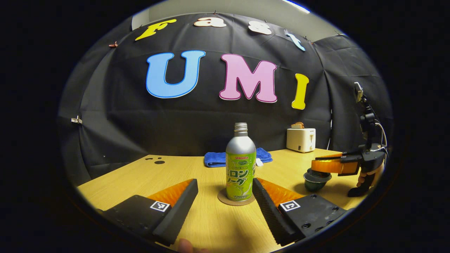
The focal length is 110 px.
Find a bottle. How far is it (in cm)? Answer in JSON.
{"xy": [241, 148], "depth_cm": 19.1}
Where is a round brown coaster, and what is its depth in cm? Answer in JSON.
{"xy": [225, 200], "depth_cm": 20.3}
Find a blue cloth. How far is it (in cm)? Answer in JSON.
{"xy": [214, 158], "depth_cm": 49.6}
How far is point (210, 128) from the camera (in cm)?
55.1
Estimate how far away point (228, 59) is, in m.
0.489
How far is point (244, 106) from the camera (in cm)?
56.7
